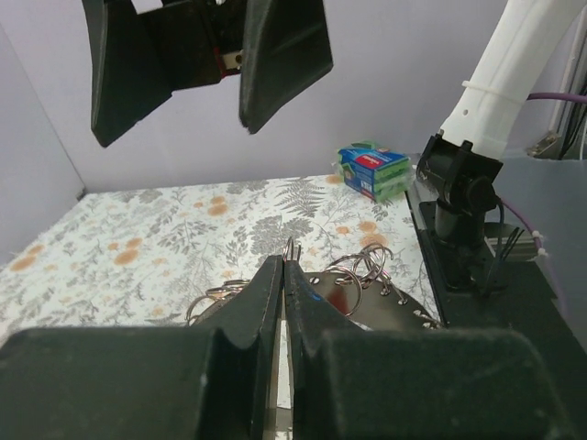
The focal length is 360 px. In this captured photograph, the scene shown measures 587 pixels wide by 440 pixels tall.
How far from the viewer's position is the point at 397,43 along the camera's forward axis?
63.3 centimetres

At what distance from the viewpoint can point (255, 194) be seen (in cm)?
71.5

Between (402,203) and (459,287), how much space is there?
208mm

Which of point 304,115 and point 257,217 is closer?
point 257,217

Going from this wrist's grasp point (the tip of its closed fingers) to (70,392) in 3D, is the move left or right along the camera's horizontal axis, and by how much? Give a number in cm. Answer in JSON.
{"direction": "left", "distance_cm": 1.7}

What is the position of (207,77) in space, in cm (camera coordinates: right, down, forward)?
(-5.2, -9.6, 23.6)

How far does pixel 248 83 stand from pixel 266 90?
1.3 cm

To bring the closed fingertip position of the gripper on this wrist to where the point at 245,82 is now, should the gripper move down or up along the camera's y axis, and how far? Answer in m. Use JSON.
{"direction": "up", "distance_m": 0.078}

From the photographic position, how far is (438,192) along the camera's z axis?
0.44 m

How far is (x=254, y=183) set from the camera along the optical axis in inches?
29.76

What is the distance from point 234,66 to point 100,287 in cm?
44.6

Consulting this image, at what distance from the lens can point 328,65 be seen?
205 mm

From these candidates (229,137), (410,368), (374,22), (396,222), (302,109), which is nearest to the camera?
(410,368)

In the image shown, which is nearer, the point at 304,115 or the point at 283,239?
the point at 283,239

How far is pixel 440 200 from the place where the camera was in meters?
0.47

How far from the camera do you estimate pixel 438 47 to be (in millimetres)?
631

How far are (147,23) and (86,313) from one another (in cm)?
42.3

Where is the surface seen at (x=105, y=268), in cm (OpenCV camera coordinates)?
(-29.6, 7.3, 58.4)

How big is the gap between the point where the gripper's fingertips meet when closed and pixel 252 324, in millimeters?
70

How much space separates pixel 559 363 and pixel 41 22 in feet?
3.13

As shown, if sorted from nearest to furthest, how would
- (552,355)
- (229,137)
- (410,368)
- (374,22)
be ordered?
(410,368) → (552,355) → (374,22) → (229,137)

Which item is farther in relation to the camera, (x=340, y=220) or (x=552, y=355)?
(x=340, y=220)

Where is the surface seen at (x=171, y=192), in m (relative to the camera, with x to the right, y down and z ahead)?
(-0.250, -0.066, 0.778)

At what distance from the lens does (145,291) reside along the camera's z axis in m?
0.52

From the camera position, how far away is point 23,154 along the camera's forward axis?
72.0 centimetres

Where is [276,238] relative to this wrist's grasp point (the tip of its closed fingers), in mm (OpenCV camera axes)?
(-14, 7, 429)

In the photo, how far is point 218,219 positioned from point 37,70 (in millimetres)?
503
